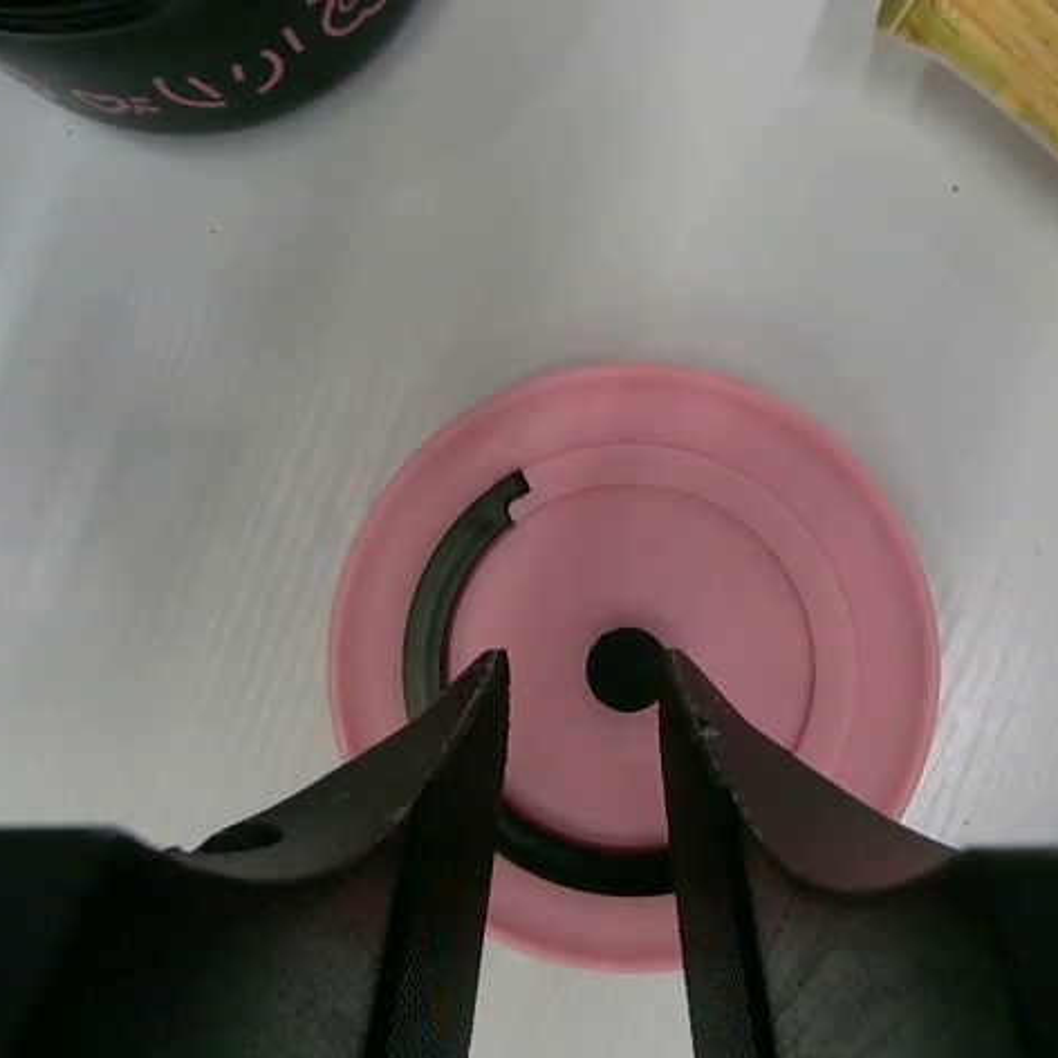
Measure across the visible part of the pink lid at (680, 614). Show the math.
Real size ~ 11.9 cm
Edges: (343, 572), (935, 646)
Apparent size = sqrt((935 - 343)**2 + (646 - 572)**2) = 597 px
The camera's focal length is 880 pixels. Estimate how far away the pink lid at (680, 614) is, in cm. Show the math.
Distance from the camera = focal length * real size / apparent size = 880 * 11.9 / 597 = 17.5 cm
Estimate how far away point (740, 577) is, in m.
0.17
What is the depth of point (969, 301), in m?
0.19
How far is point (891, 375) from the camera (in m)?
0.19
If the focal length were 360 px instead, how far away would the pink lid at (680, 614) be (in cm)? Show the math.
Distance from the camera = focal length * real size / apparent size = 360 * 11.9 / 597 = 7.2 cm
